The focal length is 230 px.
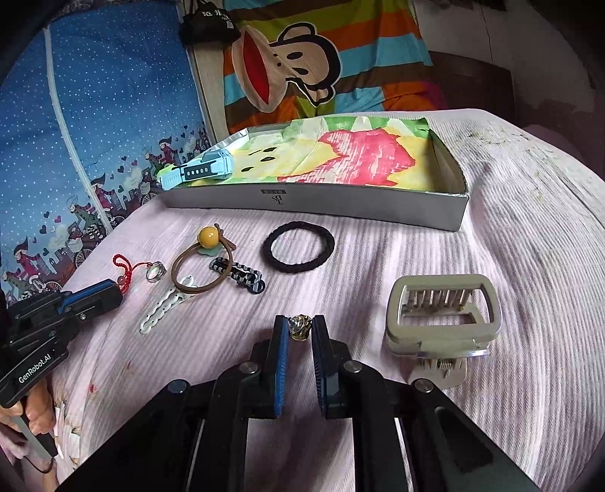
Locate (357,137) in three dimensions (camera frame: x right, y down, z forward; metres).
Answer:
(0.092, -0.197, 0.317)

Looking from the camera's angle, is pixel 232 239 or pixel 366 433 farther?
pixel 232 239

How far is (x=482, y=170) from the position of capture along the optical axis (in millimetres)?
203

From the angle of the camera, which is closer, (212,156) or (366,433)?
(366,433)

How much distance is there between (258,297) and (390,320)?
0.279 ft

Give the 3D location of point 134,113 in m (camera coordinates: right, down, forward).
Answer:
(-0.662, -0.607, 0.613)

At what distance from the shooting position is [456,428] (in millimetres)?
43

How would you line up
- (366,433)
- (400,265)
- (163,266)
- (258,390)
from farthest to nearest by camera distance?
(163,266) → (400,265) → (258,390) → (366,433)

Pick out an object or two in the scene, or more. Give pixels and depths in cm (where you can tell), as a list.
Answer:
- light blue watch (200, 172): 25.5 cm
- silver ring (156, 271)
- yellow bead (210, 235): 17.6 cm
- grey shallow box (340, 204): 18.3 cm
- black hair tie (299, 248)
- small gold earring (300, 326): 12.0 cm

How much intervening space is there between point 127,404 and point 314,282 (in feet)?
0.483

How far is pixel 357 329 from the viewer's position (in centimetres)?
12.1

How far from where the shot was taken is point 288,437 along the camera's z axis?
0.087 metres

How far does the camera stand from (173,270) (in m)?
0.160

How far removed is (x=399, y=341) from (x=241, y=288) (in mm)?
108

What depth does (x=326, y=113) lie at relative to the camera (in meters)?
1.063

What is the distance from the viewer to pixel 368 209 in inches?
6.97

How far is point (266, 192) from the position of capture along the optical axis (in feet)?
0.643

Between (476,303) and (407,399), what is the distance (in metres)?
0.090
